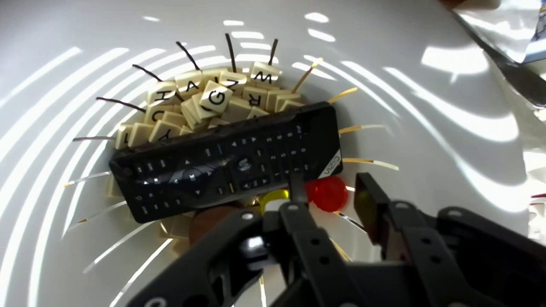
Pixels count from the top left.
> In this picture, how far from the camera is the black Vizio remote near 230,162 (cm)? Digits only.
22.1
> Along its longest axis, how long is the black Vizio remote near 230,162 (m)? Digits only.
0.158
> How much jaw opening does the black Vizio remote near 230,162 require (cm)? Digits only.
5.5
